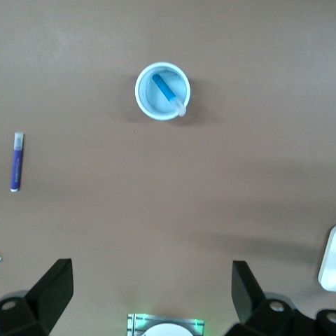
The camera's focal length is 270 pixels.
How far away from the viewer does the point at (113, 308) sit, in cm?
67

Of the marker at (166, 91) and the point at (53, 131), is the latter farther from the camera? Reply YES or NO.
YES

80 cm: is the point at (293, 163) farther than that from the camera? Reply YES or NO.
NO

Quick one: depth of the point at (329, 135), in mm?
535

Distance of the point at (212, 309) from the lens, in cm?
66

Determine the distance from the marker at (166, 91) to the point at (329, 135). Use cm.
34

